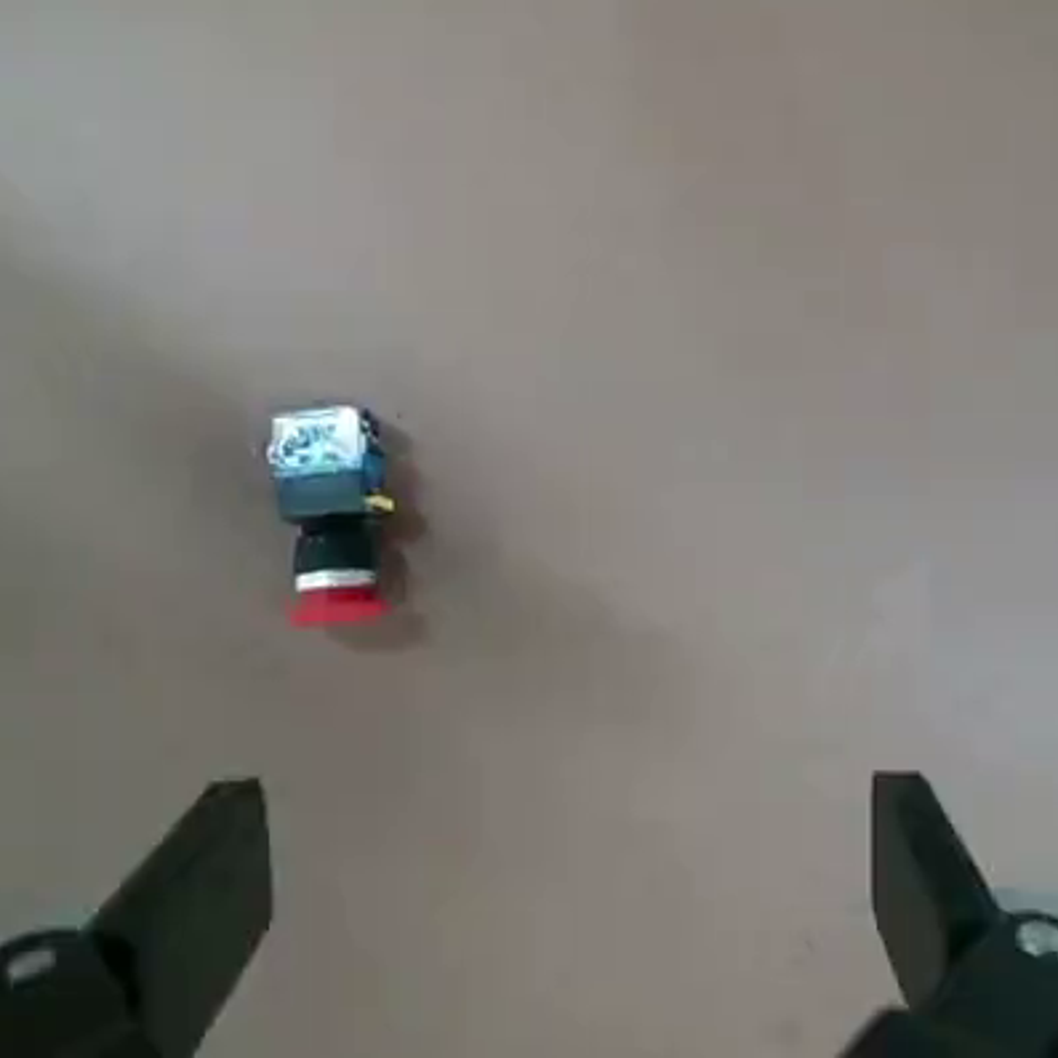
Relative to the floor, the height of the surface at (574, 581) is 0.000 meters.
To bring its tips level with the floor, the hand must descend 0.224 meters.
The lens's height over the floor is 0.385 meters.
